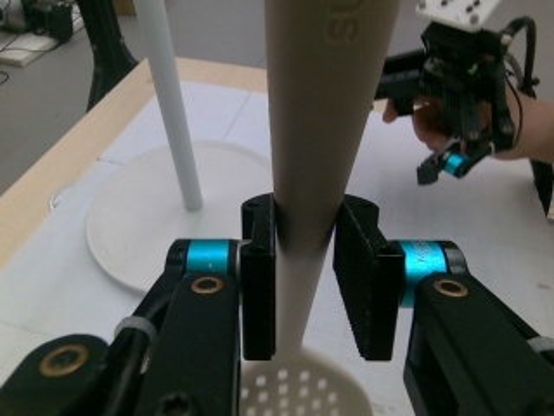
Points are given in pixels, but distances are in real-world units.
Measured point to point, the spot at pixel (437, 56) and the spot at pixel (390, 68) are 1.6 in apart.
Relative to the camera, the spot at pixel (286, 311) sits at a depth of 6.3 in.
The distance from the camera to the spot at pixel (452, 233) is 15.2 in.
Along the camera's viewing axis, the spot at pixel (431, 186) is 17.0 in out.
Between the spot at pixel (286, 311) and the spot at pixel (452, 233), the distance is 11.2 in.
The camera is separated from the spot at pixel (390, 68) by 13.6 in.
In terms of distance to the camera, between the spot at pixel (238, 18) and the spot at pixel (487, 278) the larger belongs to the spot at pixel (238, 18).
The real-world distance between the spot at pixel (238, 18) and the spot at pixel (431, 186) is approximately 85.3 in.
